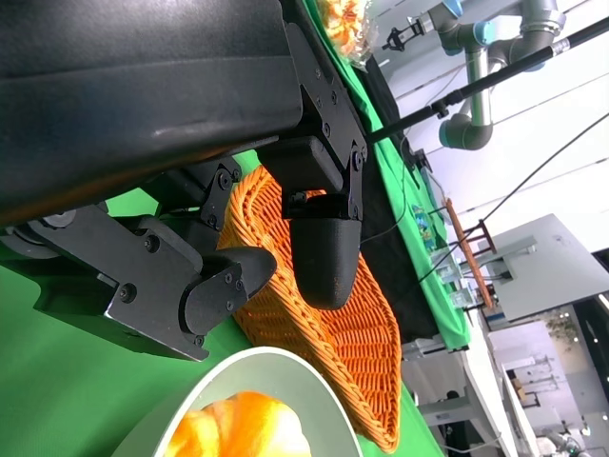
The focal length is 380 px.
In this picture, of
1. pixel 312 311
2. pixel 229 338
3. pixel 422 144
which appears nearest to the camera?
pixel 229 338

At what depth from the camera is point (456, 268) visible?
1.011m

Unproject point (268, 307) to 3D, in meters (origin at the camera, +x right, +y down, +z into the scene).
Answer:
(-0.036, 0.066, 0.316)

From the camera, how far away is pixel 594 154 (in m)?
1.580

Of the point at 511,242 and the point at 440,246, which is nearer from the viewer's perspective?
the point at 440,246

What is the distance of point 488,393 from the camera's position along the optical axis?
49.27 inches

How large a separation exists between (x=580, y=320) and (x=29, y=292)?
20.784ft

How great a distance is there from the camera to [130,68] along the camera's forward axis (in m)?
0.064

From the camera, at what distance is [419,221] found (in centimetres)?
102.2

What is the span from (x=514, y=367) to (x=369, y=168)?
19.585 feet

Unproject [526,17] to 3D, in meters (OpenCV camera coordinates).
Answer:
(0.740, -0.726, 1.259)

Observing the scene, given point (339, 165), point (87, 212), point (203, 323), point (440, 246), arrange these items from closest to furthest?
point (87, 212), point (203, 323), point (339, 165), point (440, 246)

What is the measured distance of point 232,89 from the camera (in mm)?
83

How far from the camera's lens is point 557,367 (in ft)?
17.742

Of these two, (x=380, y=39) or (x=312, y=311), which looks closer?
(x=312, y=311)

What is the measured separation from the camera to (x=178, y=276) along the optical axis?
0.111 m

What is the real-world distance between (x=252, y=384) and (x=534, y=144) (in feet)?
5.891

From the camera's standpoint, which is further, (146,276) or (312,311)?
(312,311)

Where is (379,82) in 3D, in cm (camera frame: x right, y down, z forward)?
(20.7, -44.6, 112.7)

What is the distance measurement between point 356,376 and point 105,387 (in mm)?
294

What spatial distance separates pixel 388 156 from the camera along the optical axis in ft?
3.029

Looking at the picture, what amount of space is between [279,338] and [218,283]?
0.743ft

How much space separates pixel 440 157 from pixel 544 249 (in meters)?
0.623
